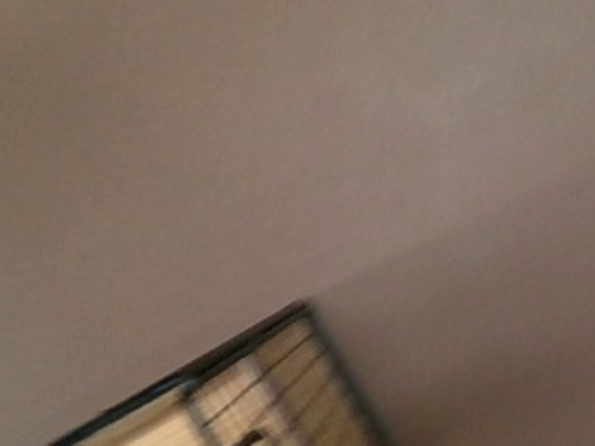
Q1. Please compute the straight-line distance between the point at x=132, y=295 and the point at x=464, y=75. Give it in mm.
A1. 247 millimeters

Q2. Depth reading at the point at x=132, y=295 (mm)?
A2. 552 millimeters

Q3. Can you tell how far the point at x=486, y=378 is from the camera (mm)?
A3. 511 millimeters

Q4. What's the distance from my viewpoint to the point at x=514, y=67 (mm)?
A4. 506 millimeters

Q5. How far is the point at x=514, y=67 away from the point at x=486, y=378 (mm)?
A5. 190 millimeters

